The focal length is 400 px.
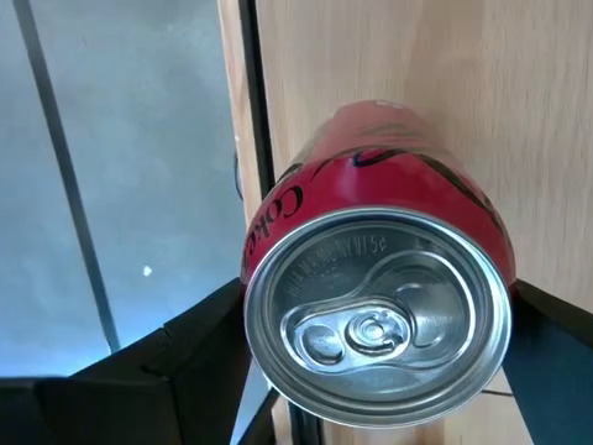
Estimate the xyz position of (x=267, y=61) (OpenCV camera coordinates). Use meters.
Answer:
(-0.013, -0.073, 0.185)

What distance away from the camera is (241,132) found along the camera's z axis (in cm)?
20.9

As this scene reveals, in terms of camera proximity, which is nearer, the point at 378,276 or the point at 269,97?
the point at 378,276

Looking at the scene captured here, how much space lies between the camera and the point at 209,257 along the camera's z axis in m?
1.408

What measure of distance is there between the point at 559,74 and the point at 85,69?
4.868 ft

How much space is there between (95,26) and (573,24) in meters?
1.437

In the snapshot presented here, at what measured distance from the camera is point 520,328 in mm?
83

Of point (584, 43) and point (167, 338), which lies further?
point (584, 43)

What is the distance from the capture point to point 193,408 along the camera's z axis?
72mm

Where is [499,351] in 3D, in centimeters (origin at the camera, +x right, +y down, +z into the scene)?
(4.2, 2.7, 7.8)

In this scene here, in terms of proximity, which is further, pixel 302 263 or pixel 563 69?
pixel 563 69

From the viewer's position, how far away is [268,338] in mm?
87

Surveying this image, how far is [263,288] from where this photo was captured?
0.083m

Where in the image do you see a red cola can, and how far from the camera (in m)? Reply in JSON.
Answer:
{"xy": [378, 308], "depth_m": 0.078}

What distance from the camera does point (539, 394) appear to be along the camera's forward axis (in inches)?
3.04

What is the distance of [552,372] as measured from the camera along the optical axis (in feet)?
0.240

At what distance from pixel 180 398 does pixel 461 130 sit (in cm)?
14.5

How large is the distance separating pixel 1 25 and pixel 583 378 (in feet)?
5.926
